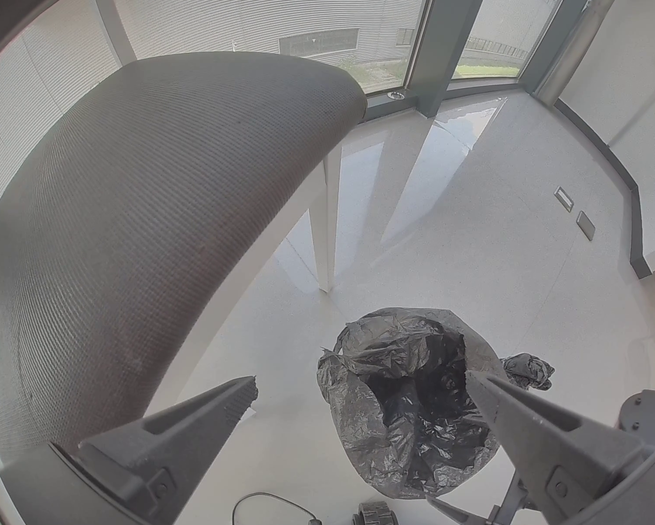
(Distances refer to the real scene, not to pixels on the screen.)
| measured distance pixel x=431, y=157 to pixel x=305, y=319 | 689 millimetres |
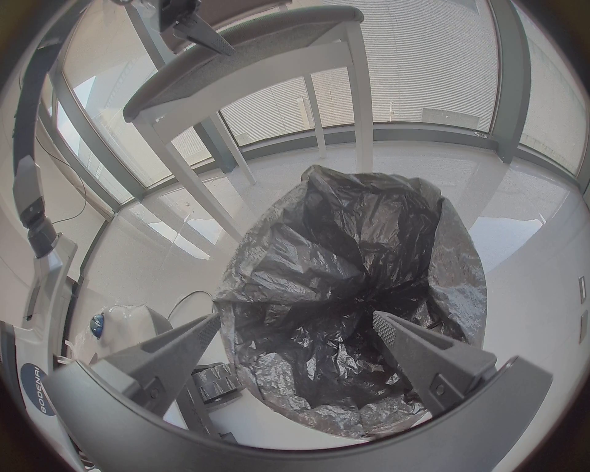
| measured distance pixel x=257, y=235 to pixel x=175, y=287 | 559 millimetres |
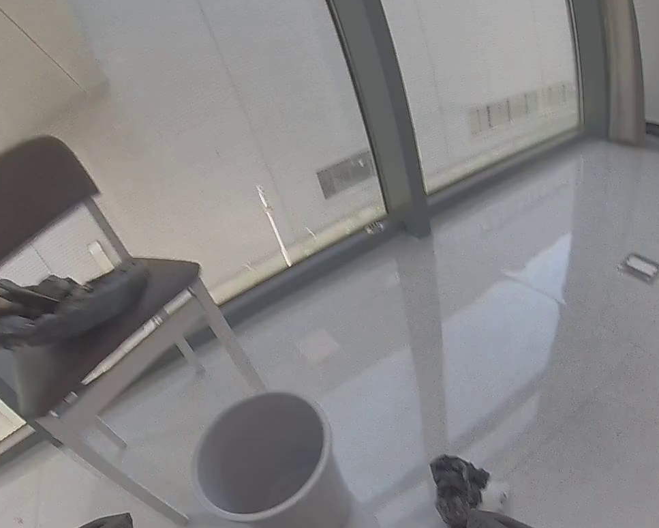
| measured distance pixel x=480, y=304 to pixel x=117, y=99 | 1160 millimetres |
